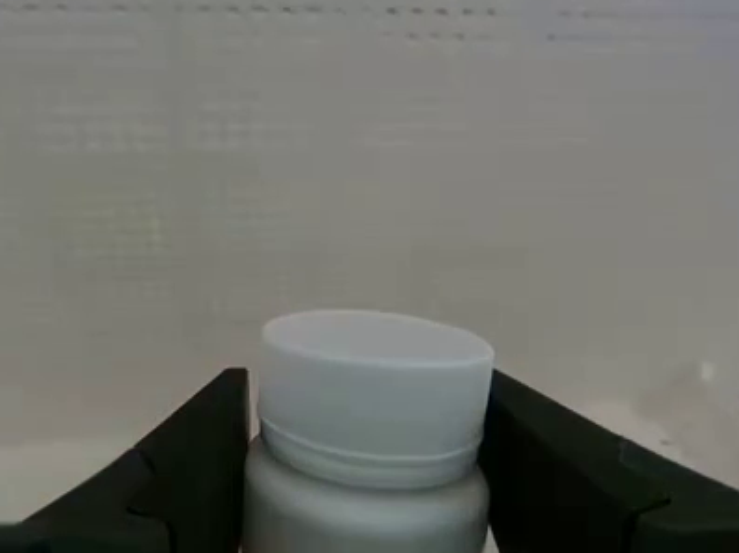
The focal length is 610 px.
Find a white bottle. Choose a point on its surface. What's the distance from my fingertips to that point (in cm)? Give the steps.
Where the fingertips would meet: pixel (351, 387), depth ≈ 11.0 cm
White bottle: pixel (367, 490), depth ≈ 7.5 cm
Ahead = object depth - fingertip depth = 7.5 - 11.0 = -3.5 cm
Right of the fingertips ≈ -0.1 cm
Down from the fingertips ≈ 0.7 cm
Distance = √(ahead² + right² + down²) = √((-3.5)² + (-0.1)² + 0.7²) = 3.6 cm
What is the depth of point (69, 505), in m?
0.062
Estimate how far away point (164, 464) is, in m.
0.070
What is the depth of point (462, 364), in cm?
7.8
